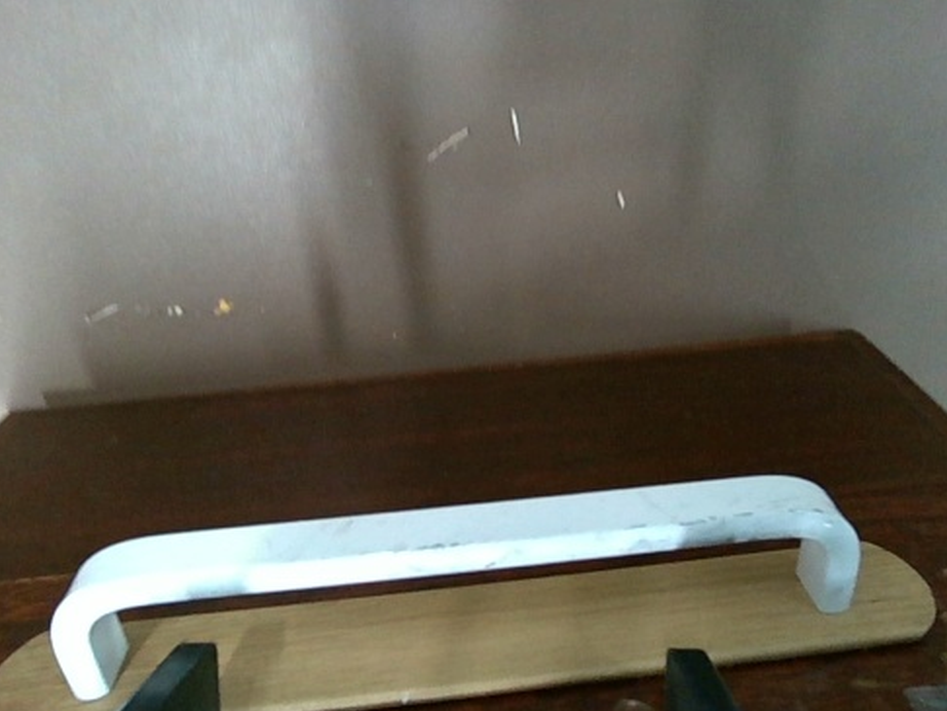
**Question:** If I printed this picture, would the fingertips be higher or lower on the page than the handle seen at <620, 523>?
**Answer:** In the picture, the fingertips appear lower than the handle seen at <620, 523>.

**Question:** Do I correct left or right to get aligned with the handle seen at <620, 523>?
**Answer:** With respect to the fingers, the handle seen at <620, 523> is located on the right.

